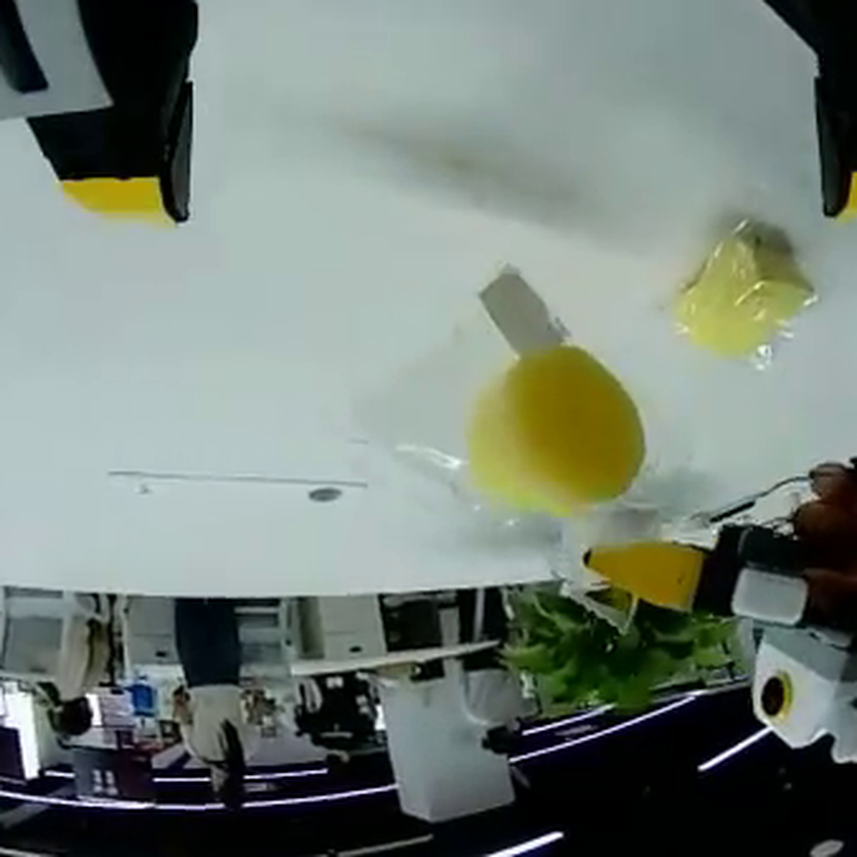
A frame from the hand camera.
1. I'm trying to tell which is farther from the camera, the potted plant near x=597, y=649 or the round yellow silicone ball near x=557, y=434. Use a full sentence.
Depth comparison of the potted plant near x=597, y=649 and the round yellow silicone ball near x=557, y=434: the farther is the potted plant.
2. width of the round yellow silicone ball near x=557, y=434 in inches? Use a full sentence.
In reality, the round yellow silicone ball near x=557, y=434 is 2.9 inches wide.
